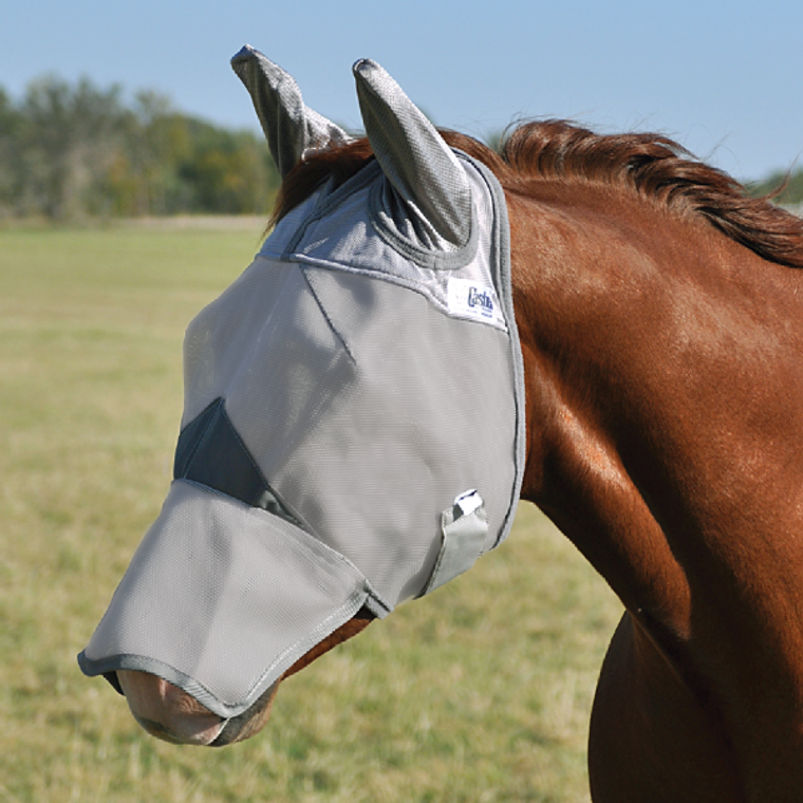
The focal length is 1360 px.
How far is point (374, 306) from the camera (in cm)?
126.2
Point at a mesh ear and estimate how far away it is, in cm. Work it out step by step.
Location: (413, 154)
Edge pixels: (358, 61), (466, 241)
Apparent size = sqrt((466 - 358)^2 + (241 - 61)^2) = 210 px
Actual size ≈ 19.2 cm
Depth = focal length * actual size / apparent size = 1360 * 19.2 / 210 = 124.3 cm
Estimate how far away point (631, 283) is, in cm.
139.0
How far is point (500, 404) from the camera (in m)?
1.301
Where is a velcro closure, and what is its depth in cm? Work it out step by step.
Location: (460, 539)
Edge pixels: (422, 596), (478, 493)
Apparent size = sqrt((478 - 422)^2 + (596 - 493)^2) = 117 px
Actual size ≈ 11.4 cm
Depth = focal length * actual size / apparent size = 1360 * 11.4 / 117 = 132.5 cm
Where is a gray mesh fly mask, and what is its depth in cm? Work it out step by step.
Location: (333, 412)
Edge pixels: (217, 713), (439, 137)
Apparent size = sqrt((439 - 217)^2 + (713 - 137)^2) = 617 px
Actual size ≈ 57.9 cm
Depth = focal length * actual size / apparent size = 1360 * 57.9 / 617 = 127.6 cm
